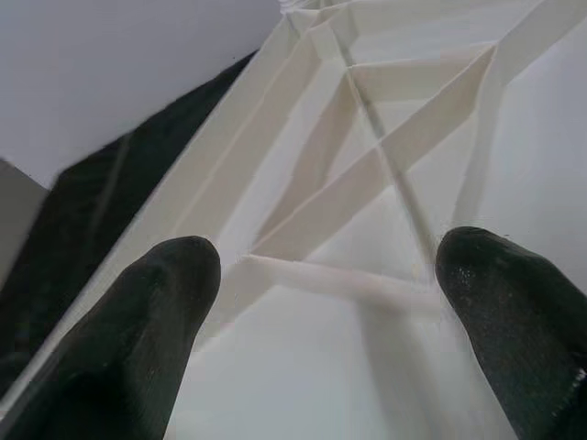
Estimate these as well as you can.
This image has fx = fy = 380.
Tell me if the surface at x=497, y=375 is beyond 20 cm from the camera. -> nope
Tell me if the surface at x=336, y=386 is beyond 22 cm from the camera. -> nope
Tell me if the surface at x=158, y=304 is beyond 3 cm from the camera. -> yep
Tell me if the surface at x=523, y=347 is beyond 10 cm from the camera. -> nope
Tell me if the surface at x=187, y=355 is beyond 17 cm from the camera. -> nope
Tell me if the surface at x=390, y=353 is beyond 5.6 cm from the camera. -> yep
